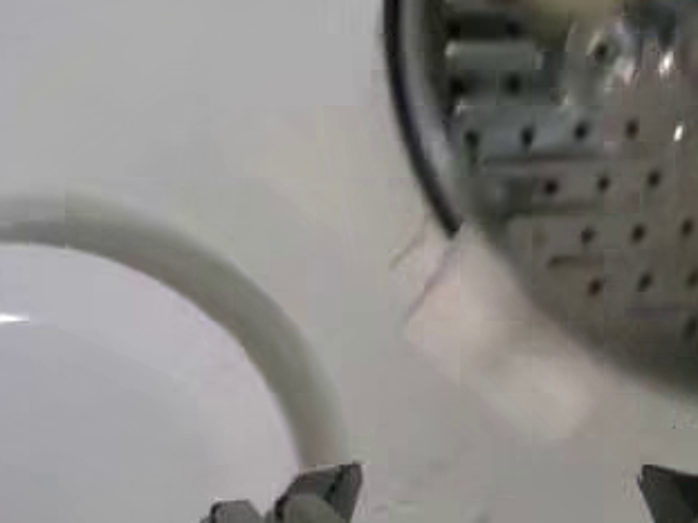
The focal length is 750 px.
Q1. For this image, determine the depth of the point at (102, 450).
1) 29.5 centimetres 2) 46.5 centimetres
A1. 2

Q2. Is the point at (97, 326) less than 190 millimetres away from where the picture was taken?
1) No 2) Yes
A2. 1

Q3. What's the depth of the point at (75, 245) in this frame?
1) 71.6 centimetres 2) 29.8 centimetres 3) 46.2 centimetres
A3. 3

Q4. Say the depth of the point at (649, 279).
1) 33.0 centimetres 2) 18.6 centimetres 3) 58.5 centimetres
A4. 1

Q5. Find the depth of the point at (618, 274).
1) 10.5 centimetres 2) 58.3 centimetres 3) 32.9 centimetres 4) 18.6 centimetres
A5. 3

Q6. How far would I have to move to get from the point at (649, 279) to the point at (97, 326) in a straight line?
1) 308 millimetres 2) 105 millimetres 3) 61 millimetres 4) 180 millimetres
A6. 1

